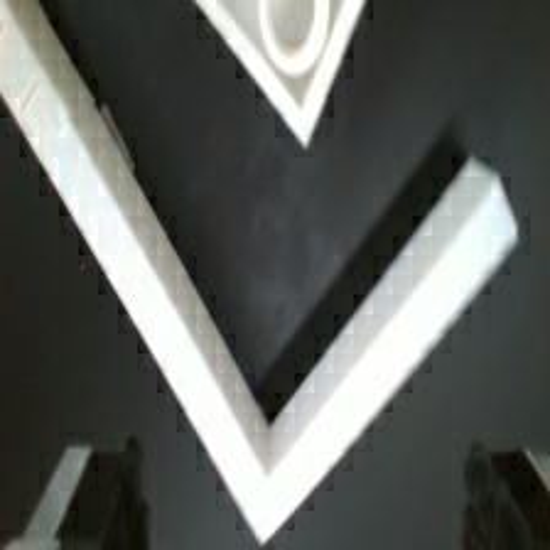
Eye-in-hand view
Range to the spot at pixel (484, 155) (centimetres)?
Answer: 22.1 centimetres.
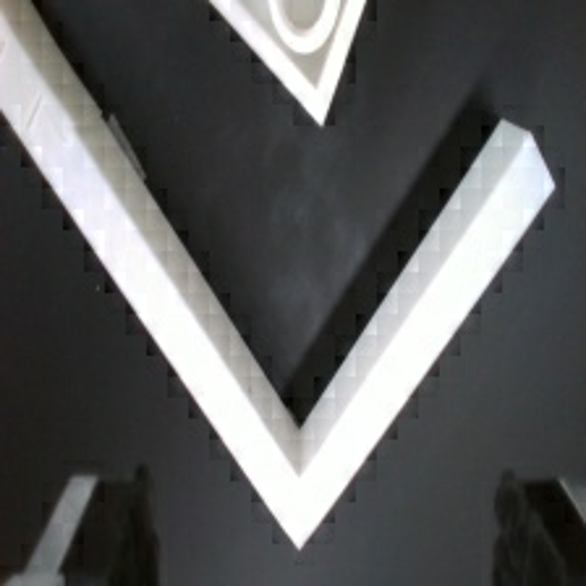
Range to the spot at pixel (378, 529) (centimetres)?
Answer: 26.9 centimetres.
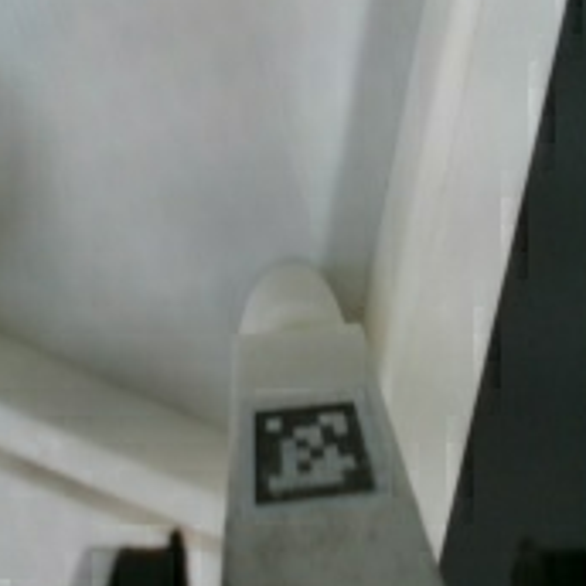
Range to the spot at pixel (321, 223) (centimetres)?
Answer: 15.7 centimetres.
